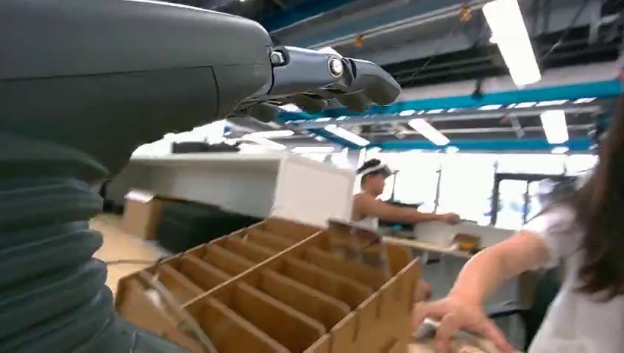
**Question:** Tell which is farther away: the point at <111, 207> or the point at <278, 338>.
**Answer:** The point at <111, 207>.

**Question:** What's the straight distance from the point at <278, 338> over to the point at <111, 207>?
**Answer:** 132.5 centimetres.

